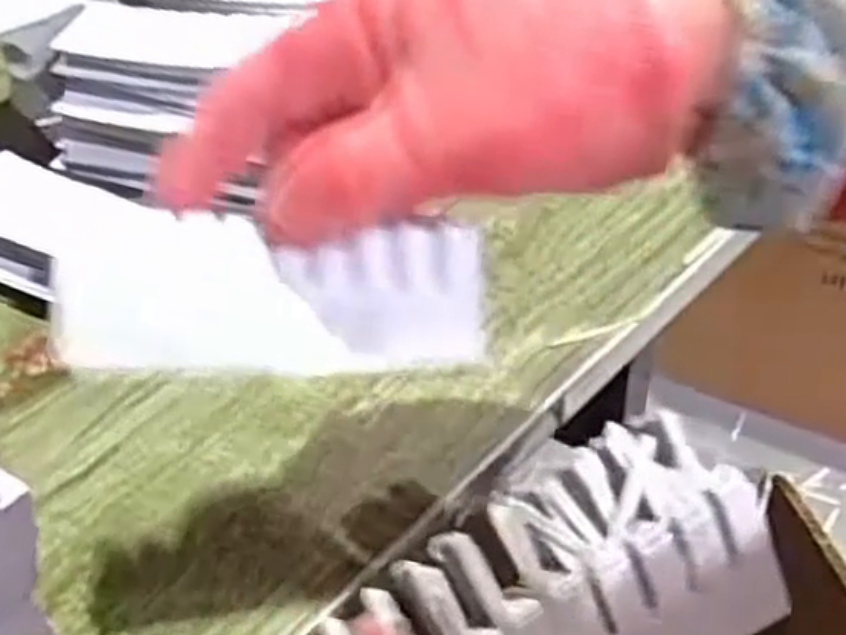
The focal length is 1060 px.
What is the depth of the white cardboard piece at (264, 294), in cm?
29.3
